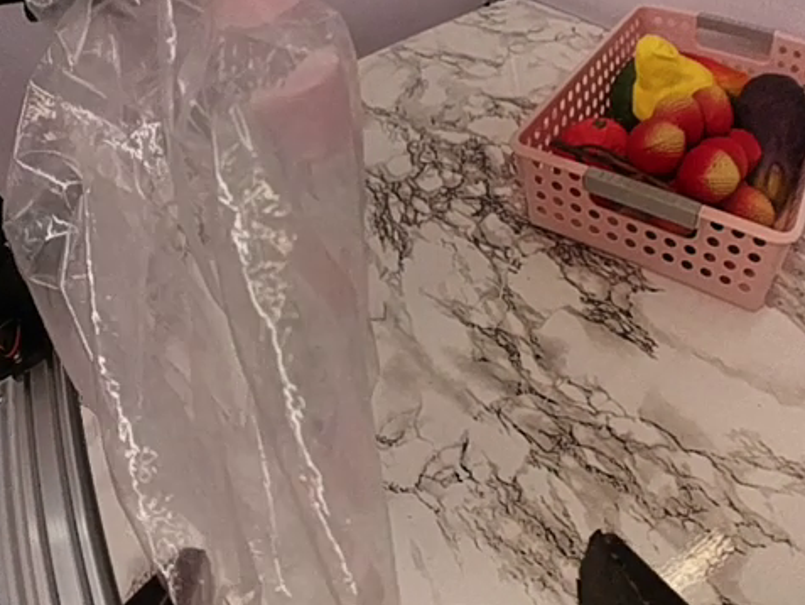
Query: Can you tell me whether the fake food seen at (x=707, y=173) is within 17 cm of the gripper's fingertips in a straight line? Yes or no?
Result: No.
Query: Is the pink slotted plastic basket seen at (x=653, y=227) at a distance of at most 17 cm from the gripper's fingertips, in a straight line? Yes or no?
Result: No.
